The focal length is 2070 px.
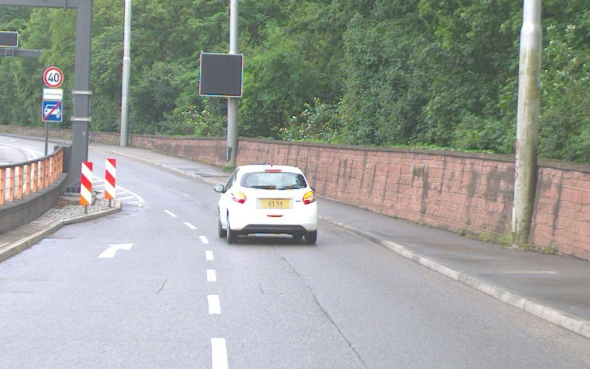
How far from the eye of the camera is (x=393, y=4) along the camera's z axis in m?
66.5

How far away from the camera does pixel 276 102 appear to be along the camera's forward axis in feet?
259

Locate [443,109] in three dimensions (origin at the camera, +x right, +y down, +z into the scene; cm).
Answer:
(364, -183, 5071)

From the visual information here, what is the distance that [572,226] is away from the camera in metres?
33.8

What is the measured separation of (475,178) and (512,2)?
4.65m

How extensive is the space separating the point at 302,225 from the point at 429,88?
1705 centimetres

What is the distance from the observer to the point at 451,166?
45165 millimetres

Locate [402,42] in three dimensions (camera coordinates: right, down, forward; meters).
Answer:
(3.00, -3.95, 58.14)

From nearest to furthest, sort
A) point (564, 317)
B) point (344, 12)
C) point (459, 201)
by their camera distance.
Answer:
point (564, 317) → point (459, 201) → point (344, 12)

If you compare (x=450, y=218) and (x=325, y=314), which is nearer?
(x=325, y=314)

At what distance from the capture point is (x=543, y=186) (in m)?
35.8

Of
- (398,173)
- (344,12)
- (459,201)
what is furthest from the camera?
(344,12)

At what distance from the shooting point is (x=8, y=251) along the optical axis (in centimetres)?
3107

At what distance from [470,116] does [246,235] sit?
13.0m

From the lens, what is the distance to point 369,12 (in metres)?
71.4

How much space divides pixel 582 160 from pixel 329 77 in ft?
140

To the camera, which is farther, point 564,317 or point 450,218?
point 450,218

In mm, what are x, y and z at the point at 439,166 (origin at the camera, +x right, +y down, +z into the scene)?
(3232, -410, 46495)

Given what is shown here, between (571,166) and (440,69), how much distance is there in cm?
2140

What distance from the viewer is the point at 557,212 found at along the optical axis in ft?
115

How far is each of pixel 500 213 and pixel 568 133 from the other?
2.37 meters

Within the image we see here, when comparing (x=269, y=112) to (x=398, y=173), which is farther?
(x=269, y=112)

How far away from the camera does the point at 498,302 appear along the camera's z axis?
23.4 meters
